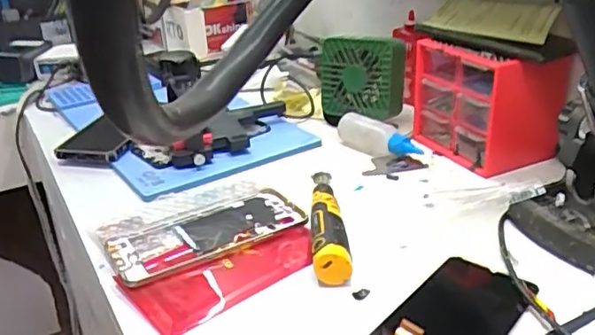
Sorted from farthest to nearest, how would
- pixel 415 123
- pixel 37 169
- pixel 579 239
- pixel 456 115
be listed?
pixel 37 169 > pixel 415 123 > pixel 456 115 > pixel 579 239

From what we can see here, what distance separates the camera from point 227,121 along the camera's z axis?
0.662m

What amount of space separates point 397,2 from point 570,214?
0.393 m

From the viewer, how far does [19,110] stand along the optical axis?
2.601ft

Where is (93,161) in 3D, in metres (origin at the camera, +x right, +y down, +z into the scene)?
(-0.224, -0.006, 0.634)

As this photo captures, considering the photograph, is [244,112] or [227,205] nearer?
[227,205]

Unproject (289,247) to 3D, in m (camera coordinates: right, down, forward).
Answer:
(-0.007, 0.069, 0.494)

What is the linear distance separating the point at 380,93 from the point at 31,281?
0.992m

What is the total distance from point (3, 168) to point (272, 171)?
0.433m

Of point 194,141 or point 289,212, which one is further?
point 194,141

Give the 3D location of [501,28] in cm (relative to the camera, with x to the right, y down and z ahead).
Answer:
(20.2, -13.7, 57.1)

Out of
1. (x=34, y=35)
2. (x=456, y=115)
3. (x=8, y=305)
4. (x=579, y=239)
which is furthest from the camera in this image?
(x=8, y=305)

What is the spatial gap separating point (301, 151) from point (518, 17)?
26.4cm

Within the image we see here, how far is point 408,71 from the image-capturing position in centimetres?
74.3

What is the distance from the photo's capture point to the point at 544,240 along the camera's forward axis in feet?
1.551

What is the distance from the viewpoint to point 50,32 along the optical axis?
41.10 inches

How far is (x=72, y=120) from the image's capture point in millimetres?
748

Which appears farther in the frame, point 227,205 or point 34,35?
point 34,35

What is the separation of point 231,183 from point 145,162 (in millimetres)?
110

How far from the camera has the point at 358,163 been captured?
2.088 feet

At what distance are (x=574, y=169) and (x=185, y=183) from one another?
369 mm

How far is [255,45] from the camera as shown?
317 mm

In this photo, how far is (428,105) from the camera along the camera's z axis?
2.166ft
